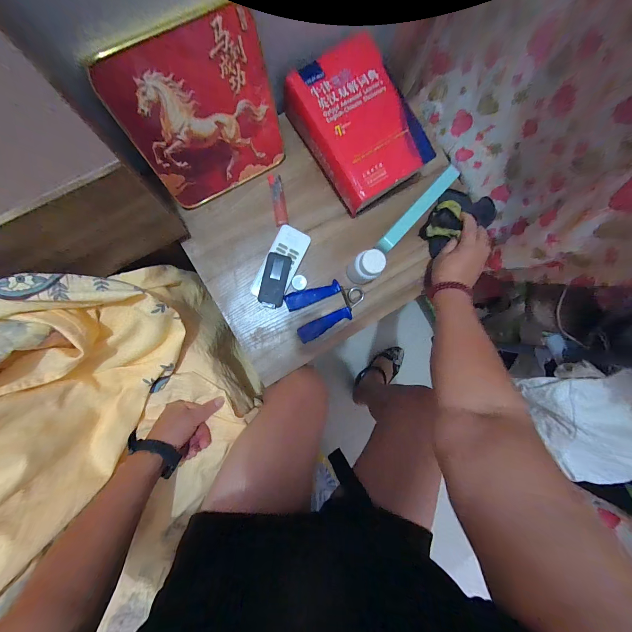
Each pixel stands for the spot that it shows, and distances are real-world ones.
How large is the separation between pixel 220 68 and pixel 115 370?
1.411 feet

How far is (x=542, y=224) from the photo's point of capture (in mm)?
360

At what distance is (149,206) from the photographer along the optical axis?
0.352 metres

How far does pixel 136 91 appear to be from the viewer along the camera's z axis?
12.17 inches

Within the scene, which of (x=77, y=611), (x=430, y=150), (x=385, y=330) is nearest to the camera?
(x=77, y=611)

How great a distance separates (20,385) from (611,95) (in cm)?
75.2

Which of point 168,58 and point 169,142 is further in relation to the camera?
point 169,142

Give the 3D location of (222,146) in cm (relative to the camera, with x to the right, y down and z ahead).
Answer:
(-13.9, -25.2, 40.2)

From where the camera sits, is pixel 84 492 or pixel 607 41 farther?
pixel 84 492

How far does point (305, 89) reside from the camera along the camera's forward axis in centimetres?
40.2

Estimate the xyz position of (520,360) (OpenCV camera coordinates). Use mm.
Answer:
(637, 139, 843)

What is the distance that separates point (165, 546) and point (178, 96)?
63.7cm

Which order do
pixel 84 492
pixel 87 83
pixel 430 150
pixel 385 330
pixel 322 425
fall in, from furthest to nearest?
pixel 385 330, pixel 322 425, pixel 430 150, pixel 84 492, pixel 87 83

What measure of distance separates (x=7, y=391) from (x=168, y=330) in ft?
0.572

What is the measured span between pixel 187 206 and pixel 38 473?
412mm

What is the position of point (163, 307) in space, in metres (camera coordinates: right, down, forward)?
(-0.214, -0.012, 0.378)

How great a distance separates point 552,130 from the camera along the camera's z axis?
0.371m

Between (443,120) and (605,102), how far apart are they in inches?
9.68

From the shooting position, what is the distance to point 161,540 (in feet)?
1.375

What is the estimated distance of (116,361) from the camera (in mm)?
402

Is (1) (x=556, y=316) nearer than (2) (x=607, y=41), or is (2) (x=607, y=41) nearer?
(2) (x=607, y=41)

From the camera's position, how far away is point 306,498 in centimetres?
45.1

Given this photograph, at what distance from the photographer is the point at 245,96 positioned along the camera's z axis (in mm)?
367
